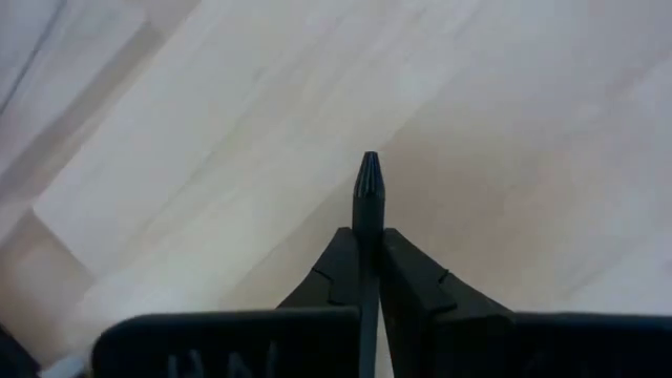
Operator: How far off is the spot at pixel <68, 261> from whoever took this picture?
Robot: roughly 16.1 cm
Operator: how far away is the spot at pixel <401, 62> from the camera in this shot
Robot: roughly 13.1 cm
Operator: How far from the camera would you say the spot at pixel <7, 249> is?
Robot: roughly 16.5 cm
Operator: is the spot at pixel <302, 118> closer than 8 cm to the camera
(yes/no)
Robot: no
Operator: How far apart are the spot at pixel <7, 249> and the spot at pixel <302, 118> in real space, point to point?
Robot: roughly 16.1 cm
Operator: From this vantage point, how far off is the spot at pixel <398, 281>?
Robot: roughly 7.3 cm
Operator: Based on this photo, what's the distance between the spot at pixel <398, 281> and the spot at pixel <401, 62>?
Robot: roughly 9.1 cm
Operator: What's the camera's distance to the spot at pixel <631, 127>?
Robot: roughly 12.3 cm
